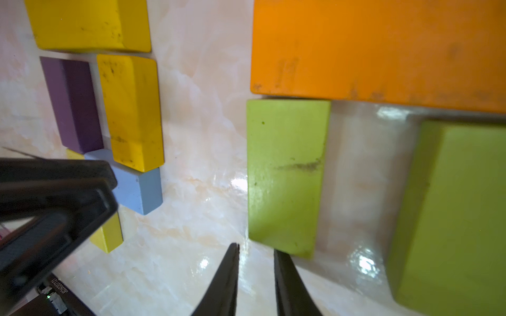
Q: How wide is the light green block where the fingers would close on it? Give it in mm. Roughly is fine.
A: 29
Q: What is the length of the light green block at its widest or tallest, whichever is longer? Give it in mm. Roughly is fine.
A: 59
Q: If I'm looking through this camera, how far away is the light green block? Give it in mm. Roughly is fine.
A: 68
